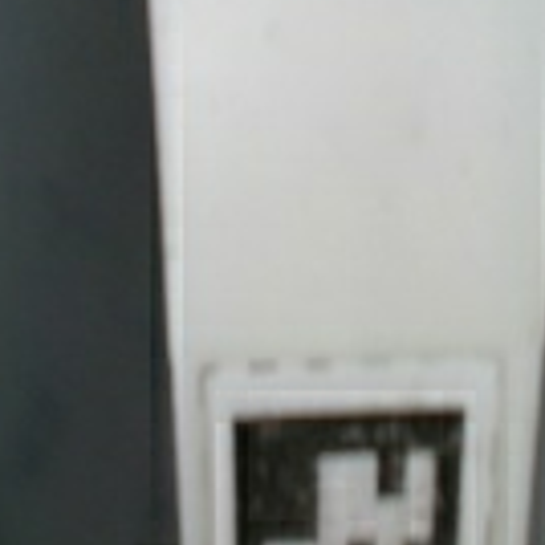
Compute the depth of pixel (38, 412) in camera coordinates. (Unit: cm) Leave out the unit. 17.3
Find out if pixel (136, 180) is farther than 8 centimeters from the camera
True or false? true
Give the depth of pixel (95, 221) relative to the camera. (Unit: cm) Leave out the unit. 16.0
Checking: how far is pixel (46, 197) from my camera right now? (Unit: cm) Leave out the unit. 15.9
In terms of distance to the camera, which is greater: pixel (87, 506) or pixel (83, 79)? pixel (87, 506)
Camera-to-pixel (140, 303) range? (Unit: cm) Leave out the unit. 16.5
